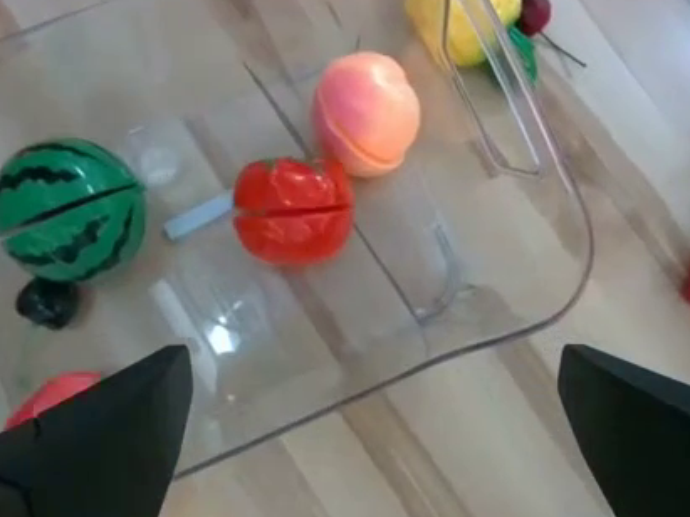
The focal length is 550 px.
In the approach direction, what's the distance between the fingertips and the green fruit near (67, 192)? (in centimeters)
11.6cm
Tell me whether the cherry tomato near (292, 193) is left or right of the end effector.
left
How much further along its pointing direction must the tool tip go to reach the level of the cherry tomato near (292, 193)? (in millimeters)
131mm
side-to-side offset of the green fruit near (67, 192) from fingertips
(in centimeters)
left: 11.8cm
